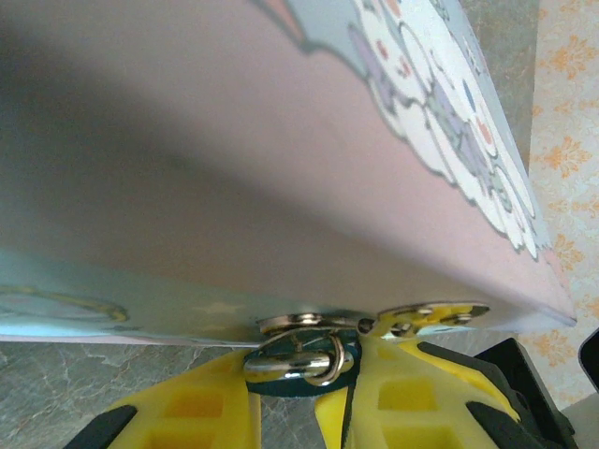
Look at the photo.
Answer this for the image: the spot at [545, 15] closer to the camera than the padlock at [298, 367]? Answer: Nope
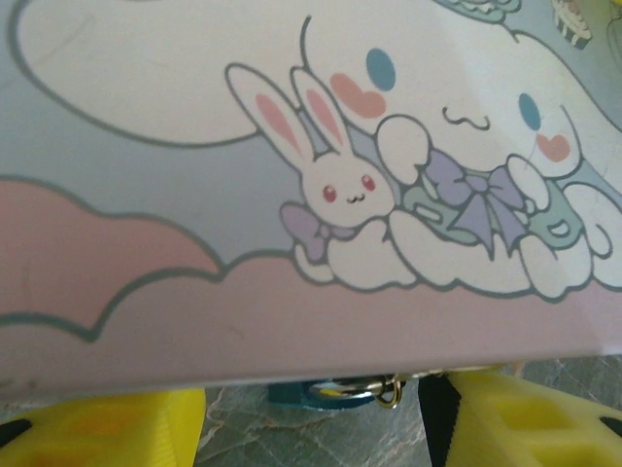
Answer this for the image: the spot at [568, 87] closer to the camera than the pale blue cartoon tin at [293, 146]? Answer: Nope
